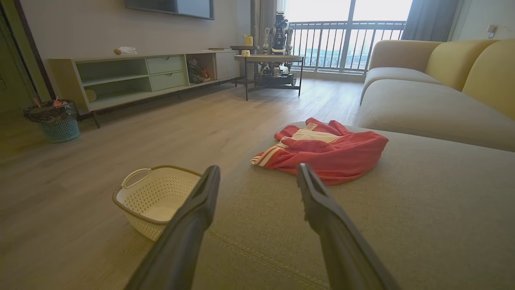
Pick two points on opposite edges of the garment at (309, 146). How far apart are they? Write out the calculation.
True span: about 22.9 cm
Edges: (274, 137), (375, 164)
Span in the image = sqrt((375 - 274)^2 + (164 - 137)^2) = 105 px
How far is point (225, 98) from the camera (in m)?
2.406
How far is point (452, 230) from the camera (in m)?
0.236
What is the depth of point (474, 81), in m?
1.171
